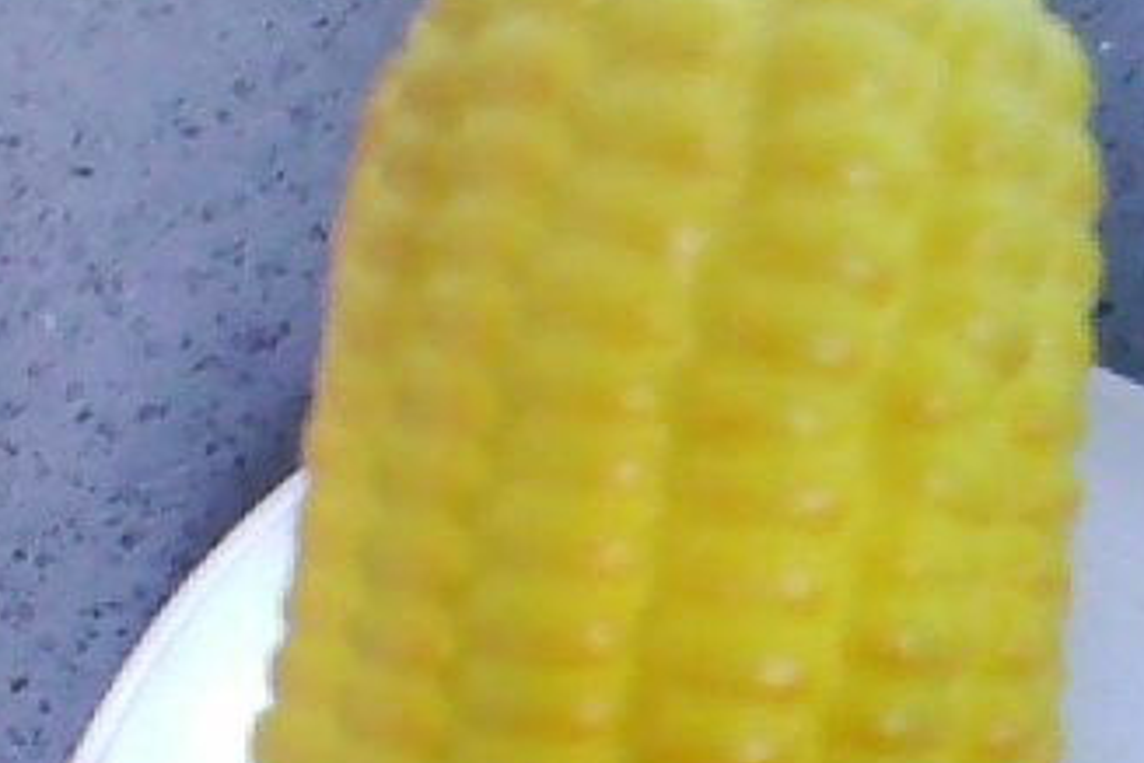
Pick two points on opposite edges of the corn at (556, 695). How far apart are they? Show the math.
Actual span ≈ 4.1 cm
Endpoints: (279, 668), (1059, 746)
Span in the image = sqrt((1059 - 279)^2 + (746 - 668)^2) = 784 px
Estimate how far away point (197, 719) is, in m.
0.24
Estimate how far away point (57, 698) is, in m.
0.27
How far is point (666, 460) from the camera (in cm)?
7.9
